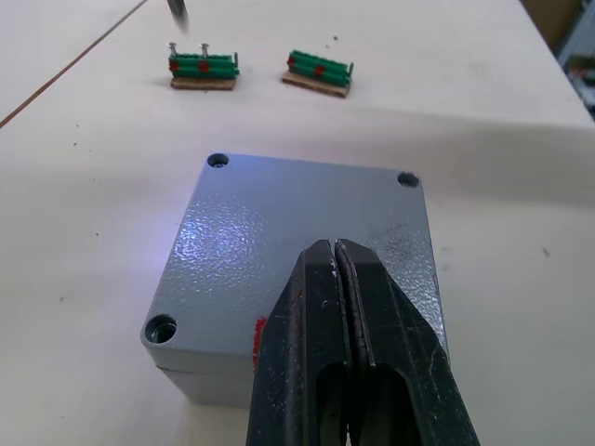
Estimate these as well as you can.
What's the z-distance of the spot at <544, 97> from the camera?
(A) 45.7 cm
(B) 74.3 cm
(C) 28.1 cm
C
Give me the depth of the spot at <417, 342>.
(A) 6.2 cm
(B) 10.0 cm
A
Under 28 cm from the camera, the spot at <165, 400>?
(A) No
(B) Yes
B
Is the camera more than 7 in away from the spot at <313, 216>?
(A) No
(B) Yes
A
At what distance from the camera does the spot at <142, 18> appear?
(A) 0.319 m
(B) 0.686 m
A
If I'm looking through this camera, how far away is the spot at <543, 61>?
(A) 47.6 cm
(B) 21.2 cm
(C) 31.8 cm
C
